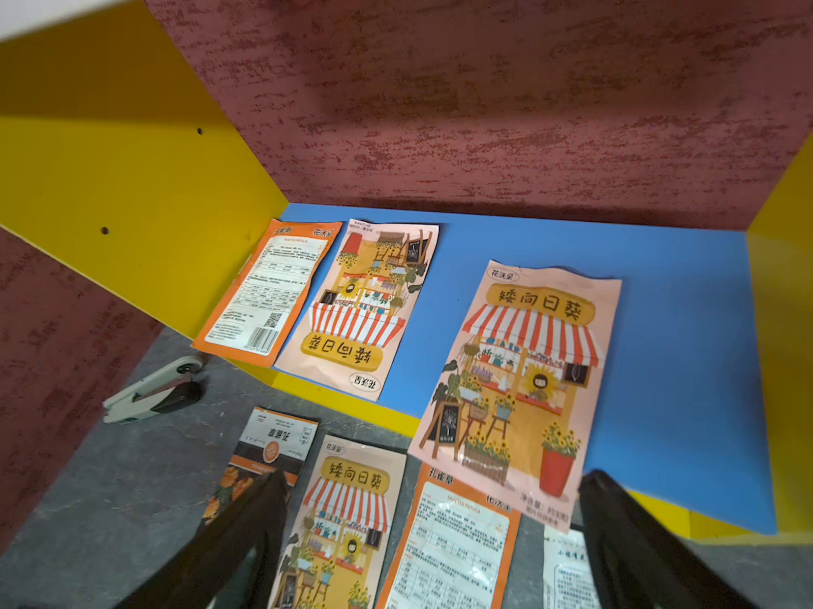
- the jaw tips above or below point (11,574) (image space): above
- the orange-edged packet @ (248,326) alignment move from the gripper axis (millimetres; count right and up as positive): -188, -96
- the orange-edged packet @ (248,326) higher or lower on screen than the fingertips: higher
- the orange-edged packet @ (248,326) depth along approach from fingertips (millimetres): 242
